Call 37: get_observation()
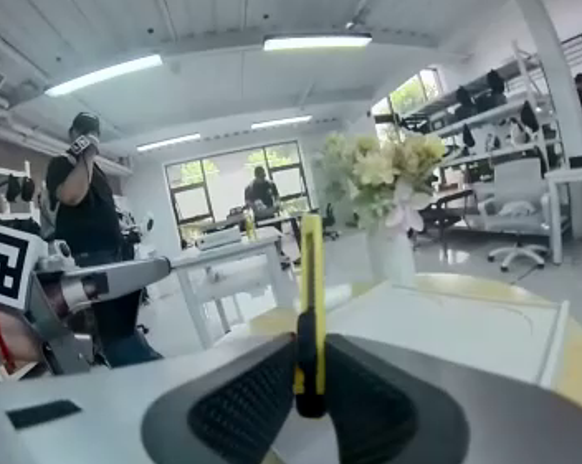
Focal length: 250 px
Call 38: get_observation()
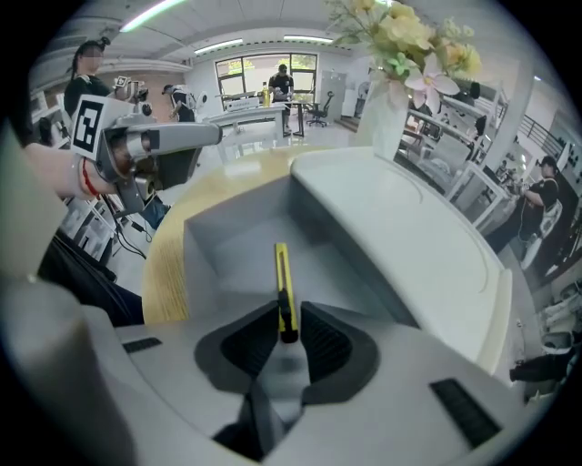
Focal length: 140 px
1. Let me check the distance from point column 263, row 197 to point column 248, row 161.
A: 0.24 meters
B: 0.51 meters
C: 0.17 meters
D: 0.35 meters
A
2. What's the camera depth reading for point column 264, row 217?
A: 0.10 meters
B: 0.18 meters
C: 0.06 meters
B
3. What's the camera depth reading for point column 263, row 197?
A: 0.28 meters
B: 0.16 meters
B
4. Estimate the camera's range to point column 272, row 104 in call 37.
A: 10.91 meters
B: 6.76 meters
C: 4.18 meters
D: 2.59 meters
C
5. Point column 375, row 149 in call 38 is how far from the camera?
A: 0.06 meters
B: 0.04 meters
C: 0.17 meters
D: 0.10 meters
C
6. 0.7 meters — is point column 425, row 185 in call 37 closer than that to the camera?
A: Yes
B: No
A
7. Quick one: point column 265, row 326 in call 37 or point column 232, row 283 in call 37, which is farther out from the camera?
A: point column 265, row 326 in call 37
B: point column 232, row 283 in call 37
B
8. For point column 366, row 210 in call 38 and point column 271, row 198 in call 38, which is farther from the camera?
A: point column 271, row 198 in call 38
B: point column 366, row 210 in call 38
A
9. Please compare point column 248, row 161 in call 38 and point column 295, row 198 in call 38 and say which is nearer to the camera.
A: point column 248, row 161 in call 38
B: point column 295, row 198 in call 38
B
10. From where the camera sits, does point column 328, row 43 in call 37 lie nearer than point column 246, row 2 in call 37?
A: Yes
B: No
B
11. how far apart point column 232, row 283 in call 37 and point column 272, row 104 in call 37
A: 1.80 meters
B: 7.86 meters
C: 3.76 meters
C
